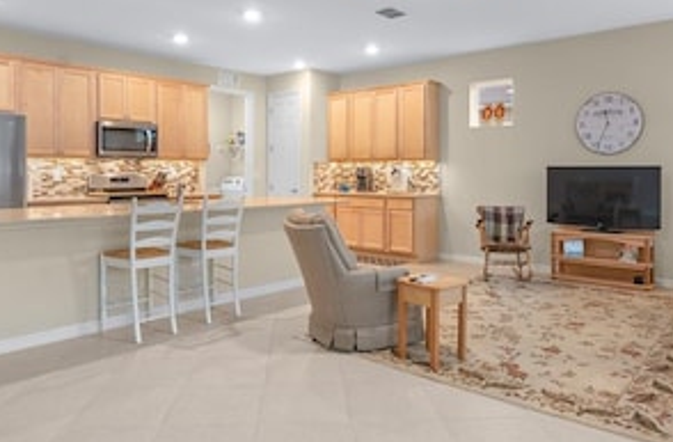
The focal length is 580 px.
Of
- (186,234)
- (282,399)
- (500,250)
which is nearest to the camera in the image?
(282,399)

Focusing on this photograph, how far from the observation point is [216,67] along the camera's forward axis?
8216 millimetres

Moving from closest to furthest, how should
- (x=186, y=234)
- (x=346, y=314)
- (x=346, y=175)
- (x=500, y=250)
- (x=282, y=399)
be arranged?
(x=282, y=399)
(x=346, y=314)
(x=186, y=234)
(x=500, y=250)
(x=346, y=175)

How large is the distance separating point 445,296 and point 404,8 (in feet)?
9.99

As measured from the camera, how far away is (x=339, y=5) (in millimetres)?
5369

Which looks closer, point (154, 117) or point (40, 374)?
point (40, 374)

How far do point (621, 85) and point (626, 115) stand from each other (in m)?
0.33

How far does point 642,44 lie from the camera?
608cm

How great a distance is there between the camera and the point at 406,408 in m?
3.01

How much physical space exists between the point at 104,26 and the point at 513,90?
4.78 metres

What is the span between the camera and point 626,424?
109 inches

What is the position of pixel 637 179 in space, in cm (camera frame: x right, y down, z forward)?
(312, -44, 599)

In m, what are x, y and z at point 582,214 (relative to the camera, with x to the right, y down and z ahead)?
(2.69, -0.09, 6.31)

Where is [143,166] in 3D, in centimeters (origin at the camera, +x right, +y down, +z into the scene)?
(-250, -73, 750)

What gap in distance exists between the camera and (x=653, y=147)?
239 inches

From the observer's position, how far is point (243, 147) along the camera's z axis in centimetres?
924

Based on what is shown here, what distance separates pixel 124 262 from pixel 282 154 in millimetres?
5164

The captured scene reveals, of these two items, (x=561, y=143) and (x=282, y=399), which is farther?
(x=561, y=143)

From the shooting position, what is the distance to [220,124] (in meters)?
9.84

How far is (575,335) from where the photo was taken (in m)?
4.26

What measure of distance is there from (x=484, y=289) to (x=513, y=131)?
7.52ft

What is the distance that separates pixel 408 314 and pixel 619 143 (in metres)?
3.83

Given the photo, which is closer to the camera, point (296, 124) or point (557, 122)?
point (557, 122)
